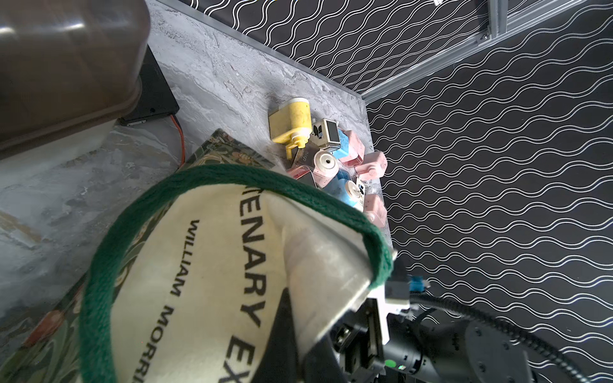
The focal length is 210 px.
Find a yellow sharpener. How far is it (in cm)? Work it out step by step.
Pixel: (290, 120)
Edges: (274, 141), (309, 112)
Size in pixels = sqrt((309 - 274)^2 + (141 - 112)^2) = 45 px
Actual size ≈ 8.9 cm
Depth = focal length * actual size / size in pixels = 210 * 8.9 / 45 = 41.5 cm
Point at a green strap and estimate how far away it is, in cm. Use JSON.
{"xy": [354, 221], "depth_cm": 8.6}
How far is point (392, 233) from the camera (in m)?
0.837
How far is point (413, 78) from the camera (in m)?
0.760
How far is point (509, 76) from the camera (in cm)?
60.4
